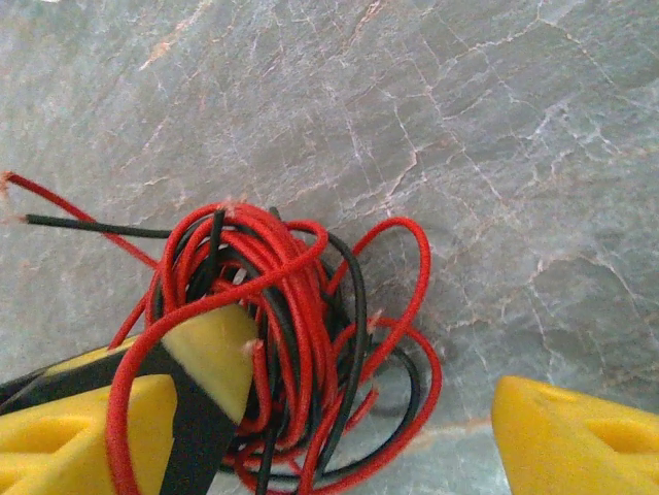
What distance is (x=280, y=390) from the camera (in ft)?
0.434

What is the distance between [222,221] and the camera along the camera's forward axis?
128 millimetres

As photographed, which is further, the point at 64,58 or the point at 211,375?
the point at 64,58

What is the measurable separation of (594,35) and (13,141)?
464 mm

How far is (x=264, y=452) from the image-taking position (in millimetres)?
126

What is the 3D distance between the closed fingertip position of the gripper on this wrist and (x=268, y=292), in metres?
0.037

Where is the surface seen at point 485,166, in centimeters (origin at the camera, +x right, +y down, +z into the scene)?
(5.2, -2.6, 13.7)

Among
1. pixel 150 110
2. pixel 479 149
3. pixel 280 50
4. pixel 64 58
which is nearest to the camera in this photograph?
pixel 479 149

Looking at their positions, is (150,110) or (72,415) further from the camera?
(150,110)

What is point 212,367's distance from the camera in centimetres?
11.9

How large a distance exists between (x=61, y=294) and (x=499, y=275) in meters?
0.319

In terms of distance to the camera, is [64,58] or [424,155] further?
[64,58]

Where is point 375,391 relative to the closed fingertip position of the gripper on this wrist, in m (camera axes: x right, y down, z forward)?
(0.015, 0.020, 0.058)

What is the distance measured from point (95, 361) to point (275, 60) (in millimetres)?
153

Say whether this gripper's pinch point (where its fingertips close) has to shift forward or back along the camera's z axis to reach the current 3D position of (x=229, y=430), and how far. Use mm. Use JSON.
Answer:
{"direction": "forward", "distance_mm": 24}

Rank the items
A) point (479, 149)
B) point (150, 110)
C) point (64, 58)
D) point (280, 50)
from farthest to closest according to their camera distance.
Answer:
point (64, 58) → point (150, 110) → point (280, 50) → point (479, 149)

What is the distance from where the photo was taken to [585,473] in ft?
0.203

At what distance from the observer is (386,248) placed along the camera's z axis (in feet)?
0.513

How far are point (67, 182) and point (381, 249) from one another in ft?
0.917

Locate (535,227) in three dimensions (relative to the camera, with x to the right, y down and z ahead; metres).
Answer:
(0.064, -0.005, 0.127)

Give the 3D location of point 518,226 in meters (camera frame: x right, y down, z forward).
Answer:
(0.060, -0.006, 0.130)

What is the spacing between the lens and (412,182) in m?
0.152

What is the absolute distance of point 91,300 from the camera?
0.282 m

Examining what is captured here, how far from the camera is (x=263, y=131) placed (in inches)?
7.74

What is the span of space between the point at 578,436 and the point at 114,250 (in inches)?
10.91

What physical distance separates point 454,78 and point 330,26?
0.067 meters

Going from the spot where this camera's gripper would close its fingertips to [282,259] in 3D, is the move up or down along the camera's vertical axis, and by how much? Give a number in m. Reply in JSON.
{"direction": "up", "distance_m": 0.031}
